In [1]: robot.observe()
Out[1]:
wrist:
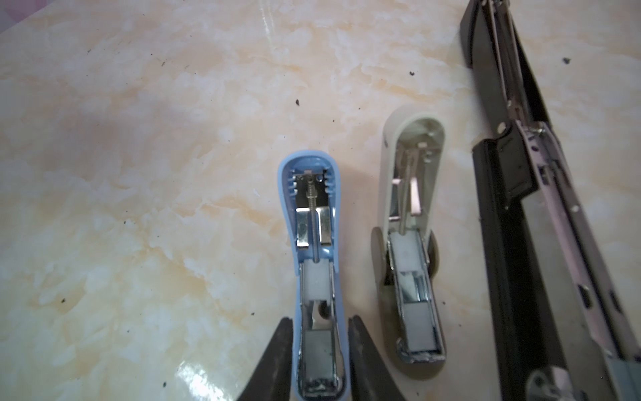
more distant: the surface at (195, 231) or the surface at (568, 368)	the surface at (195, 231)
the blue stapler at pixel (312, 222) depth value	10.8 cm
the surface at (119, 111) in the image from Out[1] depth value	19.6 cm
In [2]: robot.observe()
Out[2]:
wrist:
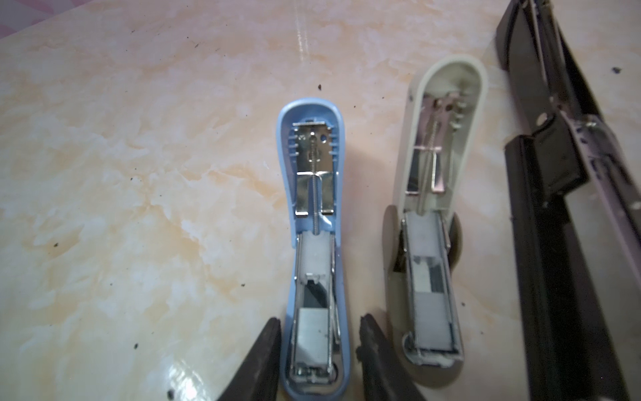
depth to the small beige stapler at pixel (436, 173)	9.2 cm
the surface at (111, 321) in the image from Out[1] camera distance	12.7 cm
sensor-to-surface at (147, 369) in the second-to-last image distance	11.6 cm
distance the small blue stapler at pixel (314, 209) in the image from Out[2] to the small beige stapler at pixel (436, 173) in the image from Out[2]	5.3 cm
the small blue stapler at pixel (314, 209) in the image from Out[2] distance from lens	10.0 cm
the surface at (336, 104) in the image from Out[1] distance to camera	18.1 cm
